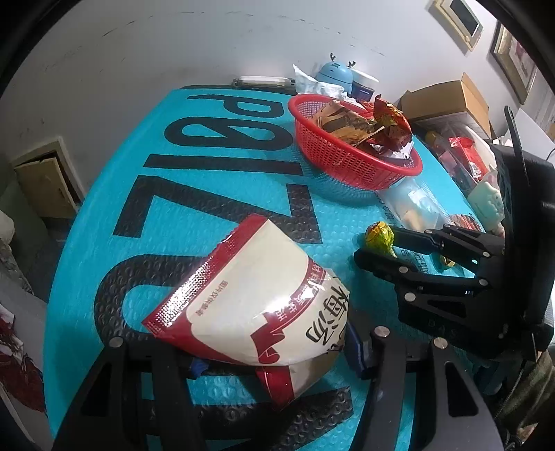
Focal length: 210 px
Prompt: Between point (247, 120) and point (298, 168), which is at greater depth?
Response: Point (247, 120).

Prompt: Guess how far point (207, 218) is from the lens.
Response: 166 mm.

Prompt: Could you estimate how far point (139, 288) is from the camera?
Response: 119 mm.

Prompt: Calculate the distance from point (207, 218) to point (447, 150).
Response: 559 mm.

Prompt: What's the range from the camera to point (323, 64)?
Response: 396 mm.

